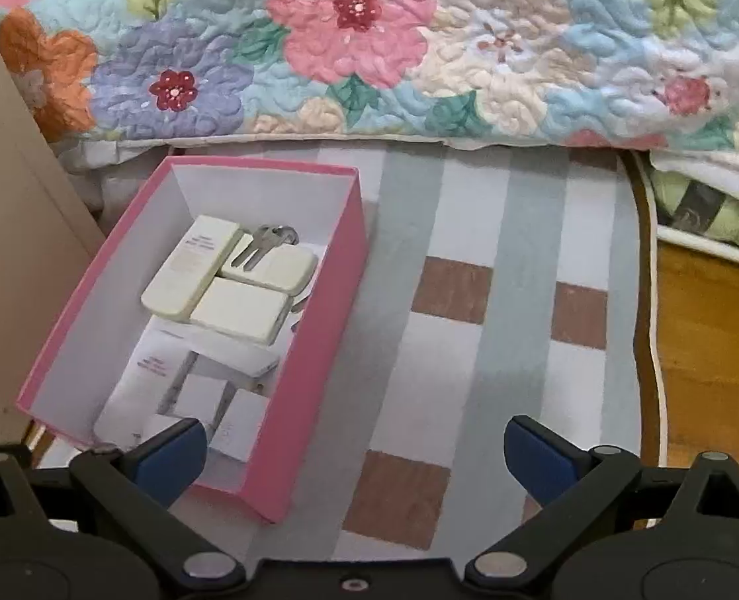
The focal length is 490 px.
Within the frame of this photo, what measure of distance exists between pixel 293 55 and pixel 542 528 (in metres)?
0.48

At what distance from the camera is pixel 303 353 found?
0.35 meters

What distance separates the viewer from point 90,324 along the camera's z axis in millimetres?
387

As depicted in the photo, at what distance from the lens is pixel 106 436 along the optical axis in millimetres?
384

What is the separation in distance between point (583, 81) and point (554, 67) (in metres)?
0.03

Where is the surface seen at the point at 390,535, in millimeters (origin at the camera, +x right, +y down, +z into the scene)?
(17, 183, 351)

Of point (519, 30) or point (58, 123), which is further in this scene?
point (58, 123)

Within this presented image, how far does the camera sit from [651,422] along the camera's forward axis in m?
0.38

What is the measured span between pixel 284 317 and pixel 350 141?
207mm

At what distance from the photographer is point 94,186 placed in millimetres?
505

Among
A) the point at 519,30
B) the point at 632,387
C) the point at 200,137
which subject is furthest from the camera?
the point at 200,137

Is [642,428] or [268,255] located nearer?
[642,428]

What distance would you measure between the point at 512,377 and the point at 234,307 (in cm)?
26.8

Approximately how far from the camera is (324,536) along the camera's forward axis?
0.35 m

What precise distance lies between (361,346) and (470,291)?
4.77 inches

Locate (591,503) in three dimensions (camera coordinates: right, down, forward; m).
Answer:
(0.037, 0.033, 0.069)

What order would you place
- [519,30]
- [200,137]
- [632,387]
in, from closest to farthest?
1. [519,30]
2. [632,387]
3. [200,137]

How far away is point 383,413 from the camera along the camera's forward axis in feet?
1.35

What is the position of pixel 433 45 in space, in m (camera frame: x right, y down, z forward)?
(0.060, -0.232, 0.402)

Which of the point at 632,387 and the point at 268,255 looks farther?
the point at 268,255

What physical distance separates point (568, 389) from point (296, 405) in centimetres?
24.0

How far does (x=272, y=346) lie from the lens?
448mm

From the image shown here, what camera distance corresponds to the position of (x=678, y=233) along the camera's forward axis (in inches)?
18.26
